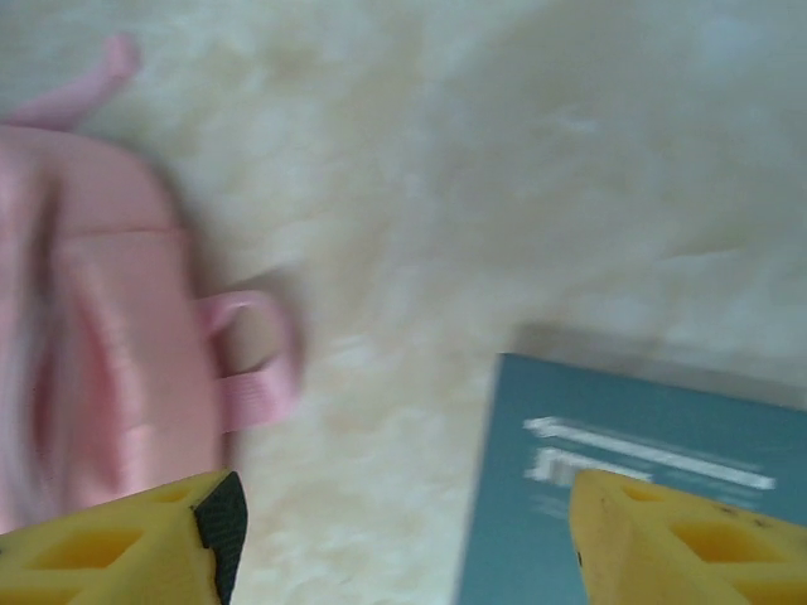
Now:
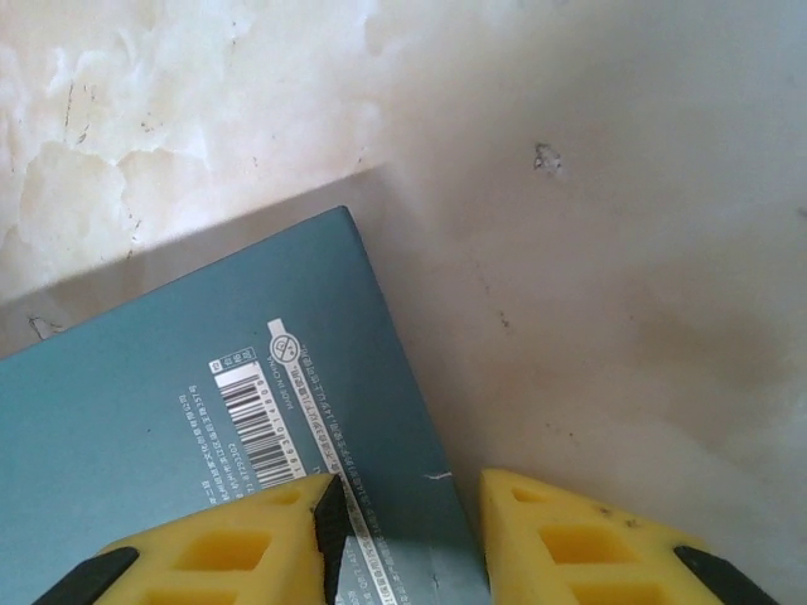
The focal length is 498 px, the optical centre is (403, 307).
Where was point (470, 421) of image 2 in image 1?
out of view
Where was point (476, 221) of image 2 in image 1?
out of view
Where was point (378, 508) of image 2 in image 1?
out of view
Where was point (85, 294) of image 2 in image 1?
out of view
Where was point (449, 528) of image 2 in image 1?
out of view
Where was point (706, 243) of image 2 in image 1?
out of view
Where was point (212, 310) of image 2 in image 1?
out of view
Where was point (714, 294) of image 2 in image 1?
out of view
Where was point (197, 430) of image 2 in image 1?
out of view
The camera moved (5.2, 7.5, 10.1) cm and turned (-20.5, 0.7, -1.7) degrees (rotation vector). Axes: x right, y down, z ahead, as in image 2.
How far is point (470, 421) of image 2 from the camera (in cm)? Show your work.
Match in image 1: out of view, so can't triangulate
Depth by eye ≈ 9.2 cm
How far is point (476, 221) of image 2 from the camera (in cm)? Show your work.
Match in image 1: out of view, so can't triangulate
Depth by eye ≈ 8.4 cm
